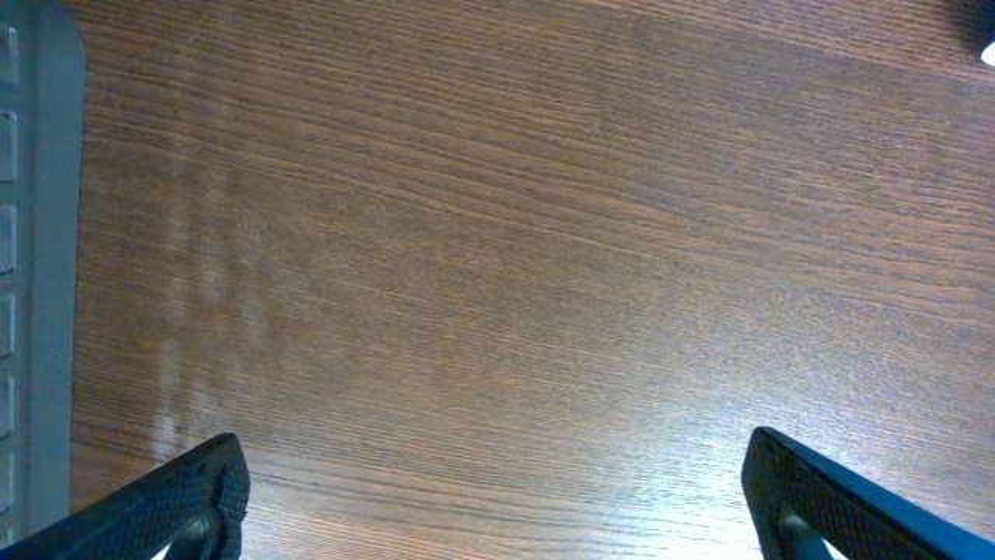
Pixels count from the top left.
Right or left: which way to slide the gripper toward the basket at pixel column 33, row 234? left
what's the forward distance to the basket at pixel column 33, row 234 from the fingertips along the gripper's axis ~140 millimetres
